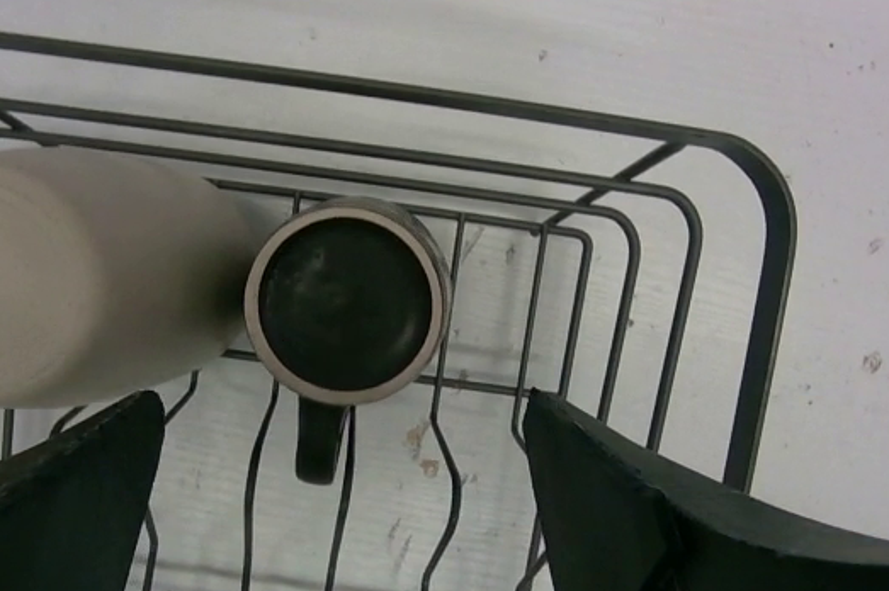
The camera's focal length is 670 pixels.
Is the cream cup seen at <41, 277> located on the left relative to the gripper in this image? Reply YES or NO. YES
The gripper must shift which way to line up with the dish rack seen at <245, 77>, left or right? Left
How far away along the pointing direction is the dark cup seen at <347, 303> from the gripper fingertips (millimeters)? 34 millimeters
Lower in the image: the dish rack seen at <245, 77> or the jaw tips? The jaw tips
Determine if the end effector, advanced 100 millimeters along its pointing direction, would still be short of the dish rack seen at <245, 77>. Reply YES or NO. NO
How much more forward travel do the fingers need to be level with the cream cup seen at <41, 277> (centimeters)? 2.1 centimeters
